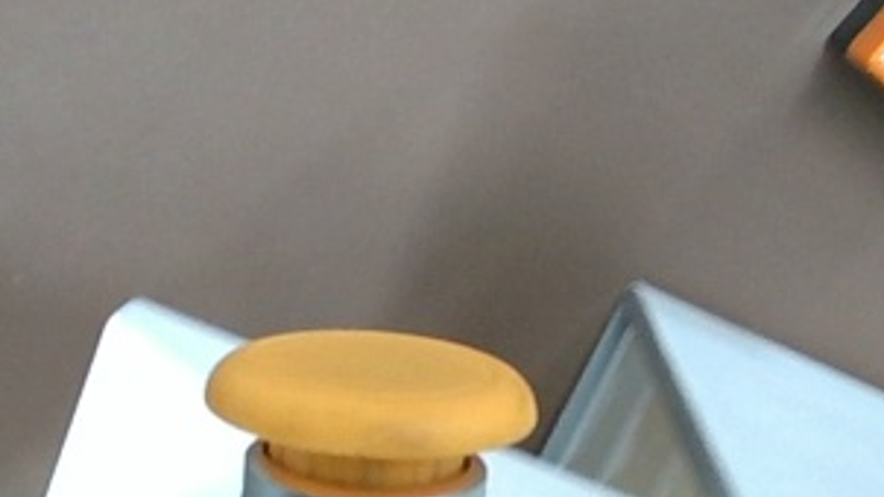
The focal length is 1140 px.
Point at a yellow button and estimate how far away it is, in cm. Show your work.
Position in the image: (358, 407)
Opposite edges: (215, 409), (534, 409)
Size in pixels = 534 - 215 = 319 px
Actual size ~ 3.9 cm
Depth = focal length * actual size / size in pixels = 1140 * 3.9 / 319 = 13.9 cm
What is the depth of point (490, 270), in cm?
54.3
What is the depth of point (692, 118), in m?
0.515
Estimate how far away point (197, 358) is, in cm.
32.3
